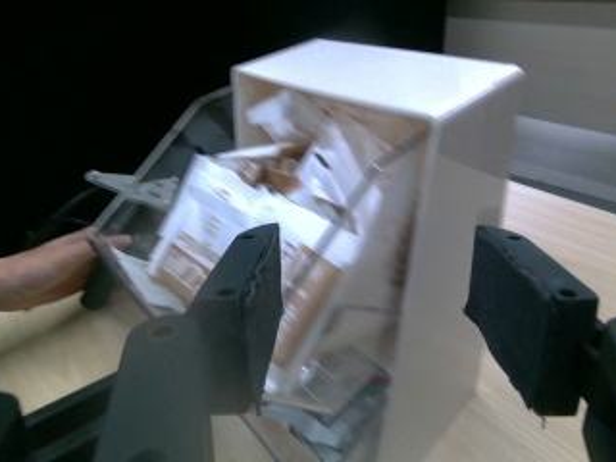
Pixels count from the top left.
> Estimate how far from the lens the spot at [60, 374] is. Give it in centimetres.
41.7 cm
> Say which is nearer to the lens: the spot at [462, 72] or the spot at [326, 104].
the spot at [462, 72]
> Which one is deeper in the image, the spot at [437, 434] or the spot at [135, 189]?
the spot at [437, 434]
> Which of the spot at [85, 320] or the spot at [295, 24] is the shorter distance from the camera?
the spot at [85, 320]
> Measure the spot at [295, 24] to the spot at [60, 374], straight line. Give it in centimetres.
74.1 cm
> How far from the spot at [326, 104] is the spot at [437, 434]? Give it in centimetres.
24.1 cm
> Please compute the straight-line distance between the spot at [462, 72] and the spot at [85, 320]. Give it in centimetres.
45.7 cm
